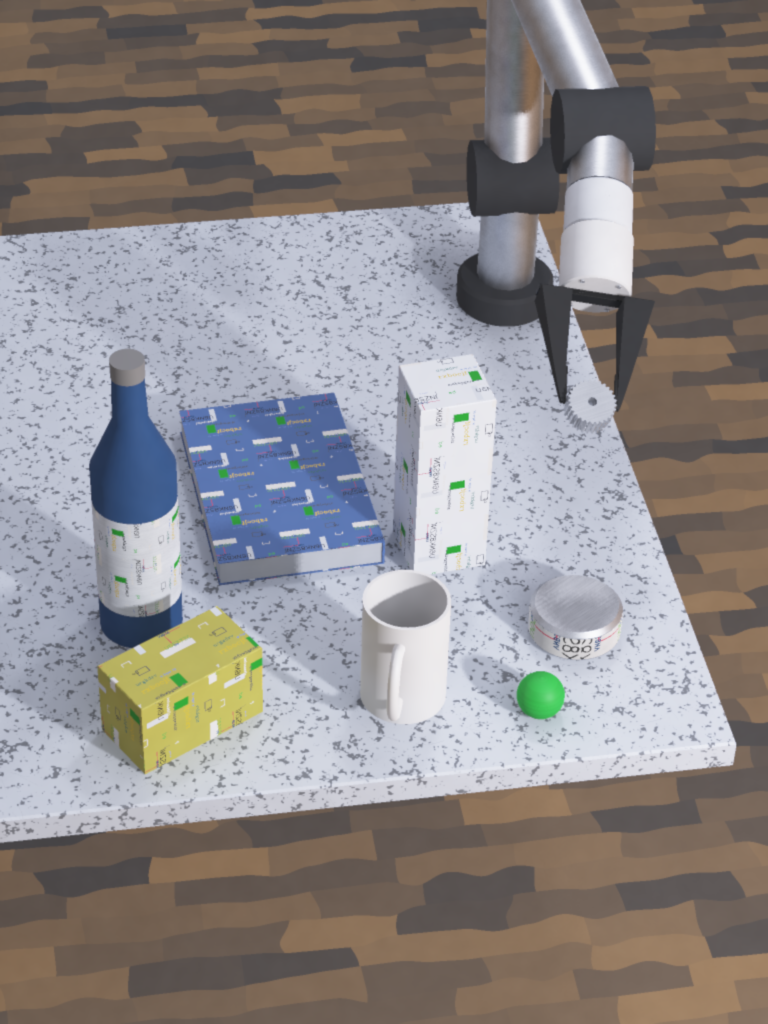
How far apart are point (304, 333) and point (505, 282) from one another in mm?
220

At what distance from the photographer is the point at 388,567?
90.36 inches

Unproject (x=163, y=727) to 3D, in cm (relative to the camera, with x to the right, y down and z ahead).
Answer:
(-18.8, 18.4, 206.6)

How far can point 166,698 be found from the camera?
2.05 m

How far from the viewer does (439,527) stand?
2252 millimetres

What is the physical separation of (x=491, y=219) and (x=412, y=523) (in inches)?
16.90

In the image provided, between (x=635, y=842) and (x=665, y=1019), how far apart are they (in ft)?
0.91

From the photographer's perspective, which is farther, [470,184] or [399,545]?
[470,184]

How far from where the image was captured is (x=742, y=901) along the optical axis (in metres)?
3.00

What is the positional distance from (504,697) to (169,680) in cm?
31.0

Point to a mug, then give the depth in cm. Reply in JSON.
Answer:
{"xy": [404, 646], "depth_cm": 207.8}

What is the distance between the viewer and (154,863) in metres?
3.02

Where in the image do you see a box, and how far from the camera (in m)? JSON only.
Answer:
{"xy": [443, 464], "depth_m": 2.202}

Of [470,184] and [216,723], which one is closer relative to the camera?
[216,723]

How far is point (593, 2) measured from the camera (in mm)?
4698

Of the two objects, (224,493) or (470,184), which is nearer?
(224,493)

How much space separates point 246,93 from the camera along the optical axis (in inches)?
173.72

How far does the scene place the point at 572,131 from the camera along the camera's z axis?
223.4 cm

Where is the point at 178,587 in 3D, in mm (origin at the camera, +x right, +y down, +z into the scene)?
(-186, 68, 2190)
